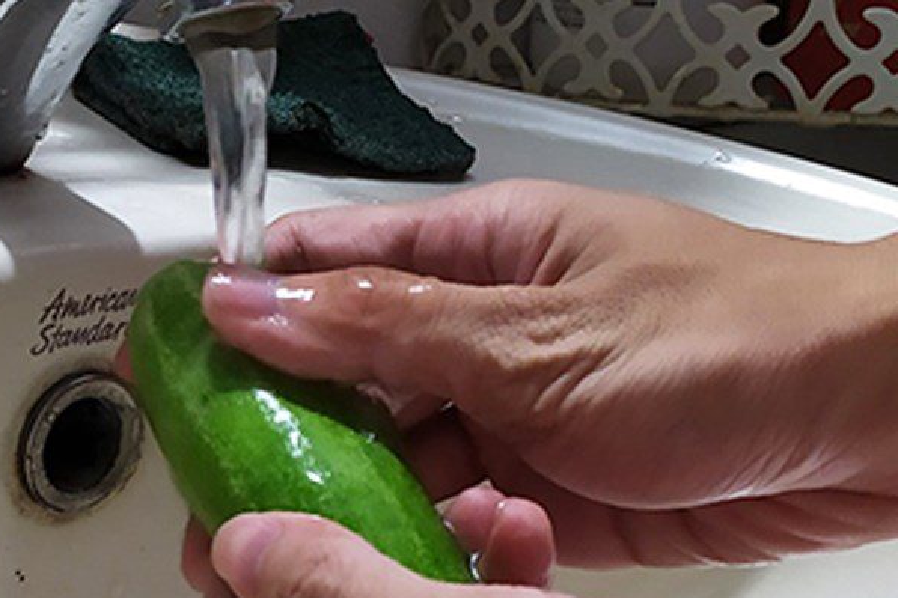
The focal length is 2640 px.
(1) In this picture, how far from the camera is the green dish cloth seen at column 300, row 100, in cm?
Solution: The estimated depth of the green dish cloth seen at column 300, row 100 from the camera is 74.5 cm.
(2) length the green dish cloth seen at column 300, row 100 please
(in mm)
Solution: The overall length of the green dish cloth seen at column 300, row 100 works out to 115 mm.
